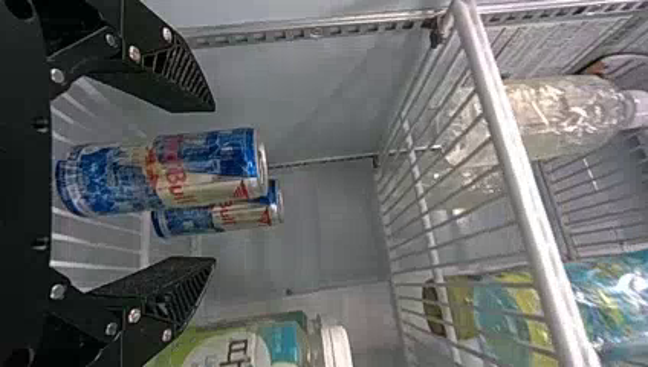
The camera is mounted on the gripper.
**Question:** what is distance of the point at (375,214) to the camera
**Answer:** 53.0 cm

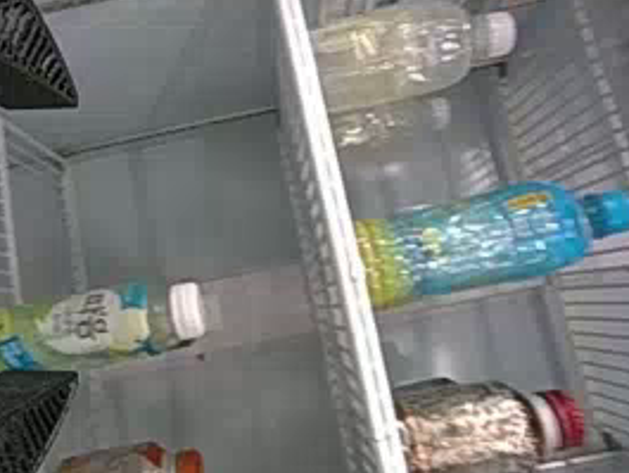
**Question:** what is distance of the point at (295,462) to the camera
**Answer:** 62.4 cm

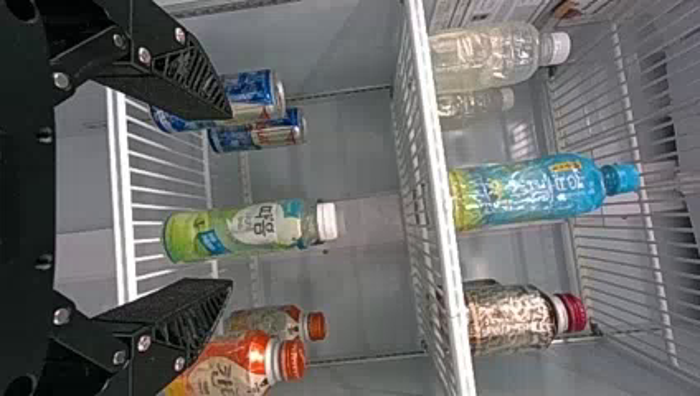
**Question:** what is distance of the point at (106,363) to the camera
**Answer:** 10.3 cm

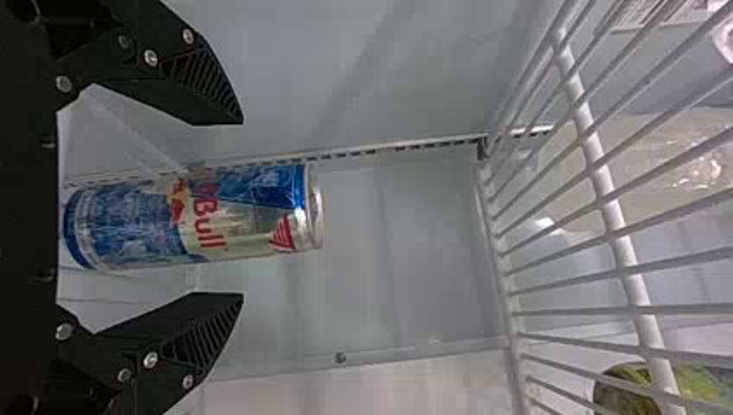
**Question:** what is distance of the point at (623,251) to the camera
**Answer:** 17.0 cm

